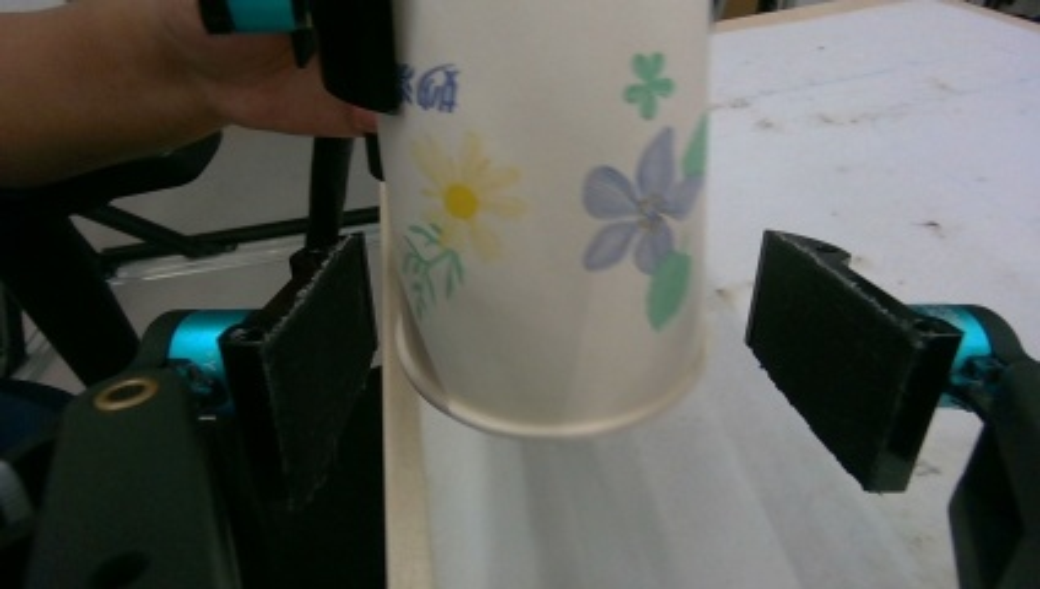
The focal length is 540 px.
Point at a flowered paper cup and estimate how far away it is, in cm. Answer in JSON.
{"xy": [543, 141], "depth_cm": 7.5}
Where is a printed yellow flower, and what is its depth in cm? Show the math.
Location: (467, 187)
Endpoints: (461, 145), (487, 257)
Size in pixels = √((487 − 461)² + (257 − 145)²) = 115 px
Physical size ≈ 1.7 cm
Distance from the camera = focal length × physical size / size in pixels = 540 × 1.7 / 115 = 8.0 cm
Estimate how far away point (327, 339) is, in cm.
8.5
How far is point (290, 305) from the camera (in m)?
0.08
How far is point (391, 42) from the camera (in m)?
0.07
